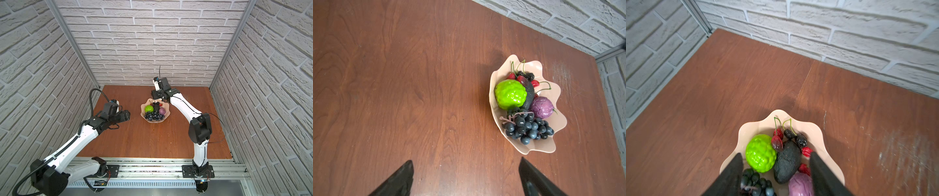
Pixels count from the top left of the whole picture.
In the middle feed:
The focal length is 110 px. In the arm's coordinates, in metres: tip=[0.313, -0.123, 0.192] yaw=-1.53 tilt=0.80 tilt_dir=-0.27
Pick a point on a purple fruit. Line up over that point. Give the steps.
Purple fruit: at (541, 107)
Where the gripper would land: (442, 147)
Gap right in the picture: about 0.259 m
Gap up in the picture: about 0.094 m
Picture right, in the arm's axes = (cos(yaw), sin(yaw)) = (cos(-1.53), sin(-1.53)) = (0.041, -0.999)
Picture up, in the arm's axes = (-sin(yaw), cos(yaw)) = (0.999, 0.041)
Move = gap right * picture right + gap up * picture up = 0.259 * (0.041, -0.999) + 0.094 * (0.999, 0.041) = (0.105, -0.255) m
New position = tip + move = (0.313, -0.123) + (0.105, -0.255) = (0.418, -0.378) m
Length of the move = sqrt(0.105^2 + (-0.255)^2) = 0.276 m
Lined up before the move (within 0.02 m)? 0.276 >= 0.02, so no
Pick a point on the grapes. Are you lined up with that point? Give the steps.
Grapes: at (528, 125)
Where the gripper would land: (442, 147)
Gap right in the picture: about 0.172 m
Gap up in the picture: about 0.042 m
Picture right, in the arm's axes = (cos(yaw), sin(yaw)) = (cos(-1.53), sin(-1.53)) = (0.041, -0.999)
Picture up, in the arm's axes = (-sin(yaw), cos(yaw)) = (0.999, 0.041)
Move = gap right * picture right + gap up * picture up = 0.172 * (0.041, -0.999) + 0.042 * (0.999, 0.041) = (0.049, -0.170) m
New position = tip + move = (0.313, -0.123) + (0.049, -0.170) = (0.362, -0.293) m
Length of the move = sqrt(0.049^2 + (-0.170)^2) = 0.177 m
Lined up (within 0.02 m)? 0.177 >= 0.02, so no
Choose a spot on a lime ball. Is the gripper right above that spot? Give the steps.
Lime ball: at (509, 96)
Where the gripper would land: (442, 147)
Gap right in the picture: about 0.152 m
Gap up in the picture: about 0.112 m
Picture right, in the arm's axes = (cos(yaw), sin(yaw)) = (cos(-1.53), sin(-1.53)) = (0.041, -0.999)
Picture up, in the arm's axes = (-sin(yaw), cos(yaw)) = (0.999, 0.041)
Move = gap right * picture right + gap up * picture up = 0.152 * (0.041, -0.999) + 0.112 * (0.999, 0.041) = (0.118, -0.147) m
New position = tip + move = (0.313, -0.123) + (0.118, -0.147) = (0.431, -0.270) m
Length of the move = sqrt(0.118^2 + (-0.147)^2) = 0.189 m
Lined up (within 0.02 m)? 0.189 >= 0.02, so no
